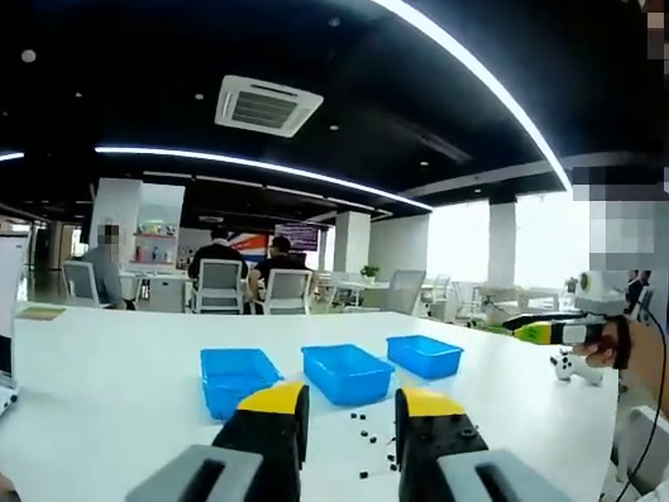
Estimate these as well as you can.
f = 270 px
[request] Can you tell how far the surface at (328,354) is from the camera? Answer in millimetres. Format: JSON
[reply] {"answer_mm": 544}
[request] Camera-to-surface at (467,329) range? Answer in millimetres. Format: JSON
[reply] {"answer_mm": 1007}
[request] From this vantage point, how far off is the surface at (239,288)? Answer in millimetres. Format: JSON
[reply] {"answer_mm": 2628}
[request] For this photo, is the surface at (171,162) or the surface at (552,152) closer to the camera? Format: JSON
[reply] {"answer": "surface at (552,152)"}
